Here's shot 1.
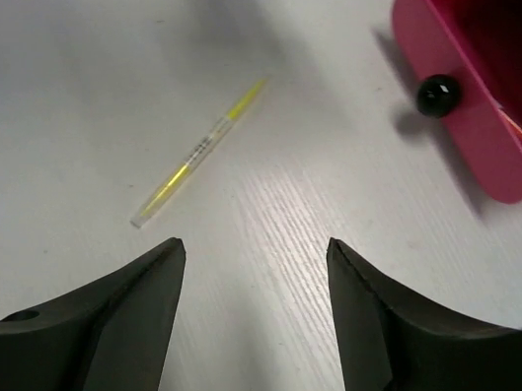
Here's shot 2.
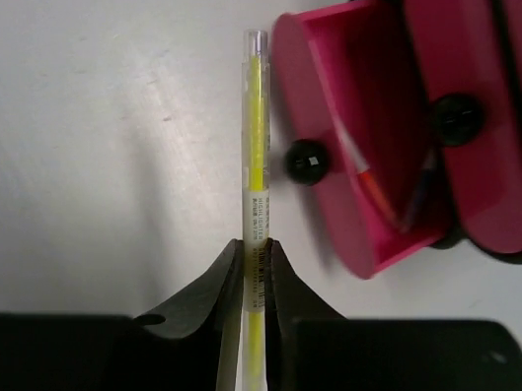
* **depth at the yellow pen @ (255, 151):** 5.3 inches
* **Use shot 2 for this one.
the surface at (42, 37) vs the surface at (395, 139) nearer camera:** The surface at (42, 37)
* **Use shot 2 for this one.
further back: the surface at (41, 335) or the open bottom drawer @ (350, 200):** The open bottom drawer @ (350, 200)
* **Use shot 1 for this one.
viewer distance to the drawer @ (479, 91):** 9.9 inches
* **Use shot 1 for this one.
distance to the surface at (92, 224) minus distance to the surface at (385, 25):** -2.6 inches
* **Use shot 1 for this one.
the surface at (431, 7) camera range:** 10.6 inches
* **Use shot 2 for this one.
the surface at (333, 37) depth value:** 10.7 inches
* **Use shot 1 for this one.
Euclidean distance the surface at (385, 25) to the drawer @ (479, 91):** 4.6 inches
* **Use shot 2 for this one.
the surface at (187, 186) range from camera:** 10.0 inches
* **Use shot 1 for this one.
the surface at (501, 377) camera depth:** 1.7 inches
